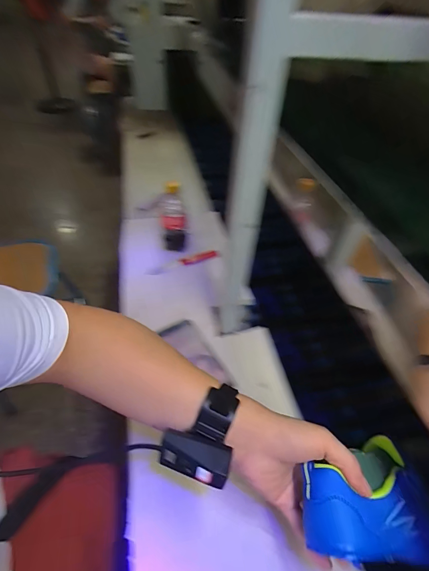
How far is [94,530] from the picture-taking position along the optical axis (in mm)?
511

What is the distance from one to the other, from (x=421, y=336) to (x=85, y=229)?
6.276 ft

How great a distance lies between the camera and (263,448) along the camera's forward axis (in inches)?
13.00

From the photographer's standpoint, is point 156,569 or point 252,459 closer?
point 252,459

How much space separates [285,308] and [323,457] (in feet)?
1.458

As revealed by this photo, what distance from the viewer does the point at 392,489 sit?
1.043 feet

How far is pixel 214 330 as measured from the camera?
58.4 centimetres

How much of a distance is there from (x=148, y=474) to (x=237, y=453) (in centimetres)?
16.1

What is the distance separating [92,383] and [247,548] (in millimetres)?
270

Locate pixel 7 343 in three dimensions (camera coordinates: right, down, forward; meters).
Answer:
(-0.179, 0.050, 0.276)

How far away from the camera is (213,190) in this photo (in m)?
1.082

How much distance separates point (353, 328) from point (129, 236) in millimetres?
543

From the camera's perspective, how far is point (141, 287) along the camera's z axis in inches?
25.66

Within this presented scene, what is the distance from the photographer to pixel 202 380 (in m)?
0.357

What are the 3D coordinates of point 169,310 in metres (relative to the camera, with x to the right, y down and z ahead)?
(-0.087, 0.048, 0.621)

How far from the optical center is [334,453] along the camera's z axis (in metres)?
0.317

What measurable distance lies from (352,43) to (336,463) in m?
0.404

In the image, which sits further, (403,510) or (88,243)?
(88,243)

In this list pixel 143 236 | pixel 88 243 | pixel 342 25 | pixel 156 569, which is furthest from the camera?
pixel 88 243

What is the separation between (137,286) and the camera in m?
0.650

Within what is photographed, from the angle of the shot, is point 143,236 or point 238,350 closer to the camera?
point 238,350

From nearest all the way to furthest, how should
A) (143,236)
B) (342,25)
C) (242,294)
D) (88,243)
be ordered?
(342,25), (242,294), (143,236), (88,243)

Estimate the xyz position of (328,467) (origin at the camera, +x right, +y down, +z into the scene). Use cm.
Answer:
(11.3, 18.1, 31.7)
